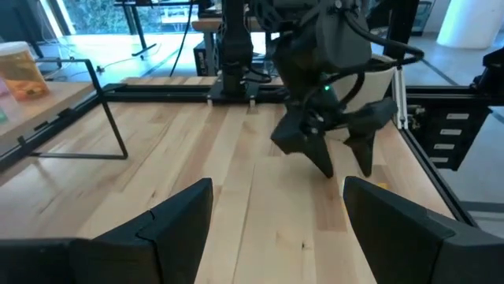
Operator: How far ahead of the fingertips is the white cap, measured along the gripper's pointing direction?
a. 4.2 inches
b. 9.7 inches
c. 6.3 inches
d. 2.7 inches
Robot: b
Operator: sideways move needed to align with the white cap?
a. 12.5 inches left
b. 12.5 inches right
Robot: a
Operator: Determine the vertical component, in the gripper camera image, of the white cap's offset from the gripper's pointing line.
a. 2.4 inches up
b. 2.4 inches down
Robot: a
